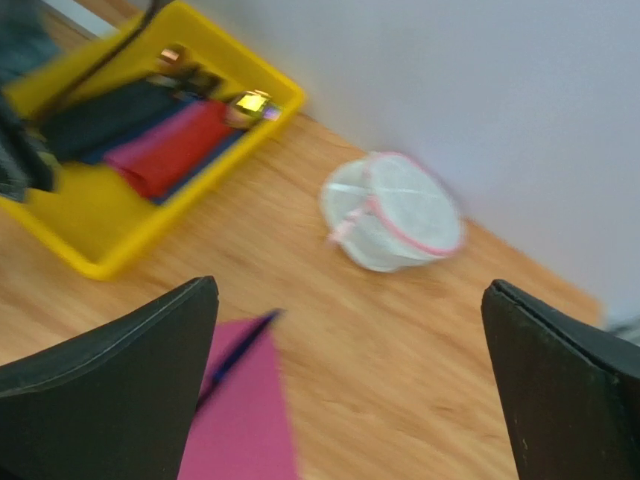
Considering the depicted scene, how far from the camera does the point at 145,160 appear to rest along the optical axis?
590 mm

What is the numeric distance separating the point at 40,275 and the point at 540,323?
0.572 m

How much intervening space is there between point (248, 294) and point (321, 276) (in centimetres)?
9.6

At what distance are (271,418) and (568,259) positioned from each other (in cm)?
46.5

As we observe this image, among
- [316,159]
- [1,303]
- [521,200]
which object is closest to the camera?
[1,303]

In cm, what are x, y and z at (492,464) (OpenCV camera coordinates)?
(20.6, 26.8, 56.1)

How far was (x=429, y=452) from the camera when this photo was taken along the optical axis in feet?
1.809

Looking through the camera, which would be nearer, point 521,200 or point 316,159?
point 521,200

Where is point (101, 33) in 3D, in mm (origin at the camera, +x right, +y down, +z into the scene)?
(-310, -294, 696)

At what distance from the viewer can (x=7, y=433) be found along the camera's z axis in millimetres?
64

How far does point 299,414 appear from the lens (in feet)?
1.774

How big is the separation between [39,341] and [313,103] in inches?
18.25

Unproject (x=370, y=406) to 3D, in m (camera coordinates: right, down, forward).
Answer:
(0.060, 0.195, 0.561)

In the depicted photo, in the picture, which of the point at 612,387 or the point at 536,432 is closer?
the point at 612,387

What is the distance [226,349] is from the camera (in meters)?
0.555

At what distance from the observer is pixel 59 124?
2.002 ft

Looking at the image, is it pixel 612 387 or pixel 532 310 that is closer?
pixel 612 387

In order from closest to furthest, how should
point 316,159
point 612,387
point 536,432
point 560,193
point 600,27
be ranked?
point 612,387, point 536,432, point 600,27, point 560,193, point 316,159

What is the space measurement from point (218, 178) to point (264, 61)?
0.210 m

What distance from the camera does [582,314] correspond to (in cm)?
68.5

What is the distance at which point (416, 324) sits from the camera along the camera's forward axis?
621 millimetres

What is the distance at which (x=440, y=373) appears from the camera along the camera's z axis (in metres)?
0.598

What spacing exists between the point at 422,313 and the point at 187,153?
36.6cm
